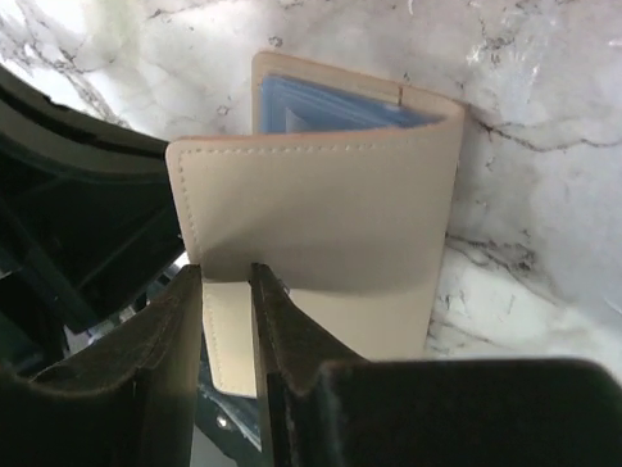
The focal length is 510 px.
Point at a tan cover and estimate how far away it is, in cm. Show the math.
Position in the image: (343, 212)
Edges: (178, 211), (441, 255)
Size in pixels = √((441 - 178)² + (255 - 211)²) = 267 px
Real size ≈ 7.6 cm
Depth = focal length · real size / size in pixels = 510 · 7.6 / 267 = 14.5 cm
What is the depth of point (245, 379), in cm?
17.2
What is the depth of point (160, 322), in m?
0.10
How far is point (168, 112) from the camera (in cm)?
23.6
